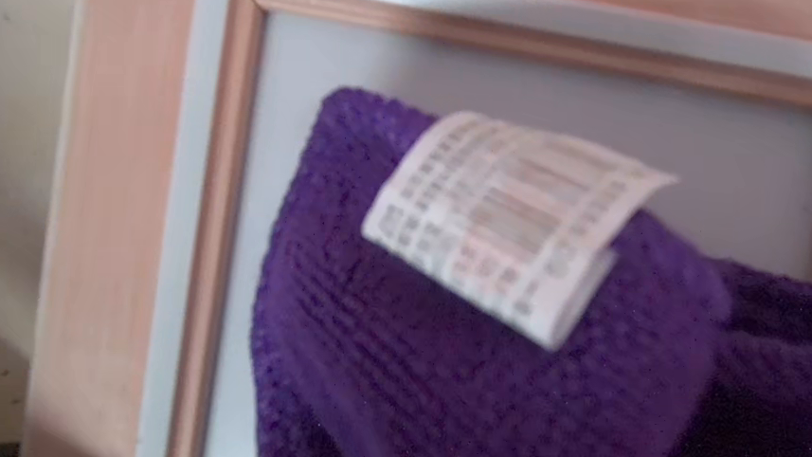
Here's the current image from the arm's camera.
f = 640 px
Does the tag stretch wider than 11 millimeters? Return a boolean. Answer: true
